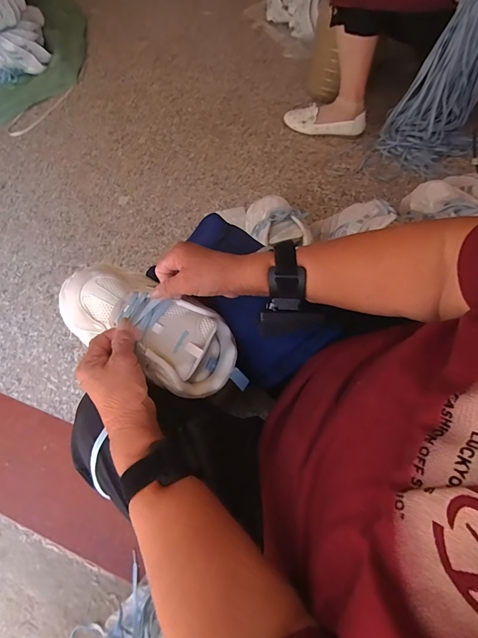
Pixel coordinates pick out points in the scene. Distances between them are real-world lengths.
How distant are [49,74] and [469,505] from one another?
5.213 ft

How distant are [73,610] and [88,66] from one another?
166.0 centimetres

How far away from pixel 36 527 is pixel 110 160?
100.8 centimetres

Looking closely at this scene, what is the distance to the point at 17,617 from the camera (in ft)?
2.348

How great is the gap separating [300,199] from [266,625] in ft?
3.152

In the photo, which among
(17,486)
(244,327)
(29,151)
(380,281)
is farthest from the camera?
(29,151)

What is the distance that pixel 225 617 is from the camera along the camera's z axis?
24.8cm

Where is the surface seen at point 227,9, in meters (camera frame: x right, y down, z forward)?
(-0.052, -1.249, 1.336)

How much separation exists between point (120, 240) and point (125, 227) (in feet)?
0.151

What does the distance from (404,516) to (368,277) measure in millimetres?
188

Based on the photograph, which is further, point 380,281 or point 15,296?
point 15,296

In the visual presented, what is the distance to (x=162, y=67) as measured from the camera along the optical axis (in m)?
1.209

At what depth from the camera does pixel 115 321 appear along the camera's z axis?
419 millimetres

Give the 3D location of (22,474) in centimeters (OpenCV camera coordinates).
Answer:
(-48.1, 33.6, 76.3)

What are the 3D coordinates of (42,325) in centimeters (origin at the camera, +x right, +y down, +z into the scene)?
(-52.2, 1.1, 88.3)

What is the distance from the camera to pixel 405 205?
828mm

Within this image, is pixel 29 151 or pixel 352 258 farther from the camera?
pixel 29 151

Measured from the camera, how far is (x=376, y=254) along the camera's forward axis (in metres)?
0.332

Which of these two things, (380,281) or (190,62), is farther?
(190,62)

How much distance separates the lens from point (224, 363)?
1.435 ft

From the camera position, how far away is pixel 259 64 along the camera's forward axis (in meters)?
1.229

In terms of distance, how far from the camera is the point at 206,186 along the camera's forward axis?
1.050 metres

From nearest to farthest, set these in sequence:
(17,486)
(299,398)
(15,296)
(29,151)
(299,398), (17,486), (15,296), (29,151)
